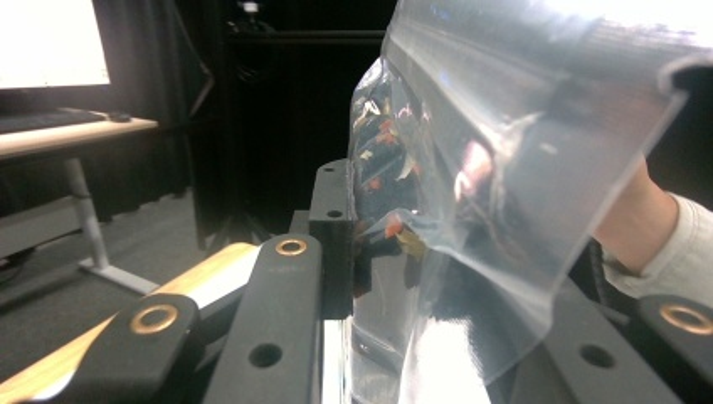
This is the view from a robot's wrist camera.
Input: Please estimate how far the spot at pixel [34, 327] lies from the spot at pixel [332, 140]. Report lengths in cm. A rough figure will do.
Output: Somewhere around 135 cm.
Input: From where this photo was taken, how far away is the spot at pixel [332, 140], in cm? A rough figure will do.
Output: It's 137 cm away.
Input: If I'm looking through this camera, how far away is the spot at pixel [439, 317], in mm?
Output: 76 mm or so.
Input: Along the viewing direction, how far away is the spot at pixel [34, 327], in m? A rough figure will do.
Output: Somewhere near 1.40 m.
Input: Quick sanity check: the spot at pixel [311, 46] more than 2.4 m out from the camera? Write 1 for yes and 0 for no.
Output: 0
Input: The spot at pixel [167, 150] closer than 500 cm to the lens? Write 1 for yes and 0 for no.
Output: 1
